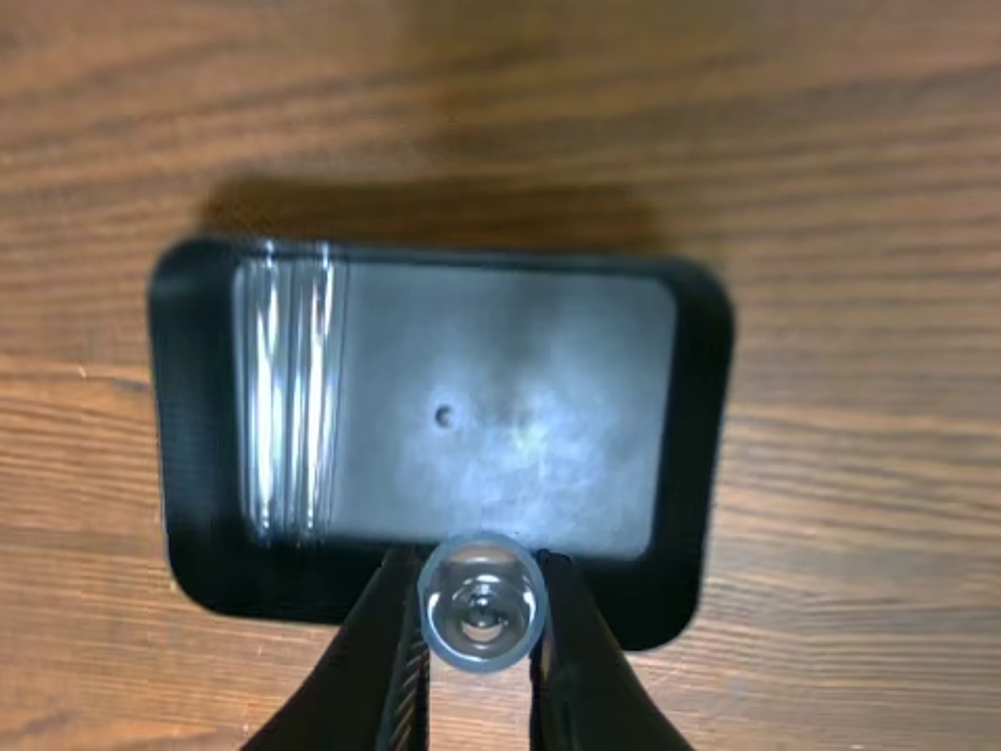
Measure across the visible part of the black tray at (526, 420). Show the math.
Actual size ≈ 18.5 cm
Edge pixels: (159, 423), (713, 458)
Apparent size = √((713 - 159)² + (458 - 423)²) = 555 px
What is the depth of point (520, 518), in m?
0.26
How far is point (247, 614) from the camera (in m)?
0.24
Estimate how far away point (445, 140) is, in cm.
23.7
